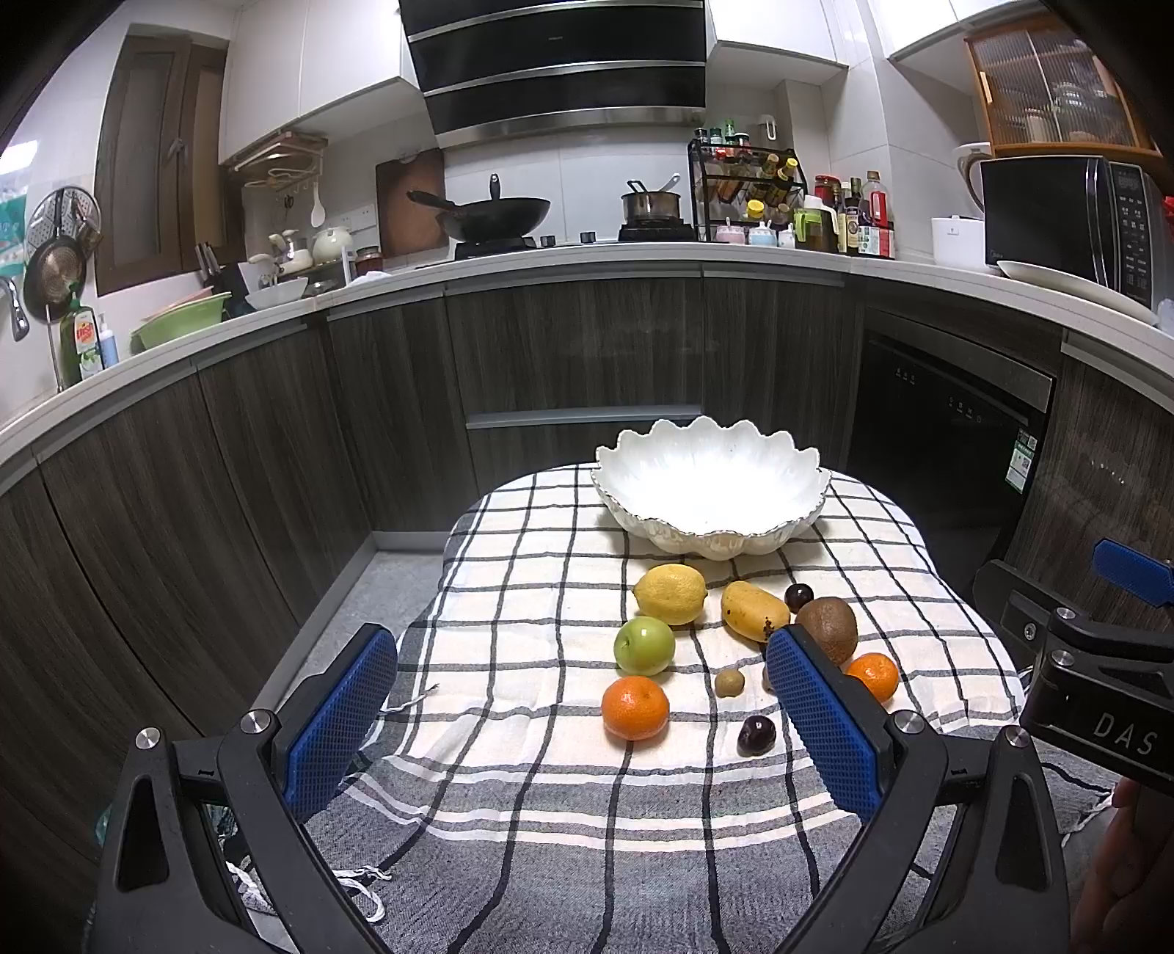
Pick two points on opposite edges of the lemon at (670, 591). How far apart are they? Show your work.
Actual size: about 5.8 cm
Endpoints: (640, 580), (703, 604)
Size in pixels = sqrt((703 - 640)^2 + (604 - 580)^2) = 67 px
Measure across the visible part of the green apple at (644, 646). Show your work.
Actual size: about 4.7 cm
Endpoints: (613, 646), (674, 646)
Size in pixels = 674 - 613 = 61 px
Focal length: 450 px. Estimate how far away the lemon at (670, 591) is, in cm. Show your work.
Depth = focal length * actual size / size in pixels = 450 * 5.8 / 67 = 39.0 cm
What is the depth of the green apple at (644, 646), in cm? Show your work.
Depth = focal length * actual size / size in pixels = 450 * 4.7 / 61 = 34.7 cm
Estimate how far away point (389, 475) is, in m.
1.199
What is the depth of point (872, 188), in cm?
74.3
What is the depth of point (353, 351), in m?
1.017
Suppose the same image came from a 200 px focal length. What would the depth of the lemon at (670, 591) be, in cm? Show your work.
Depth = focal length * actual size / size in pixels = 200 * 5.8 / 67 = 17.3 cm
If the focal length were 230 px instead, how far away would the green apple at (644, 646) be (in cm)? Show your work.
Depth = focal length * actual size / size in pixels = 230 * 4.7 / 61 = 17.7 cm
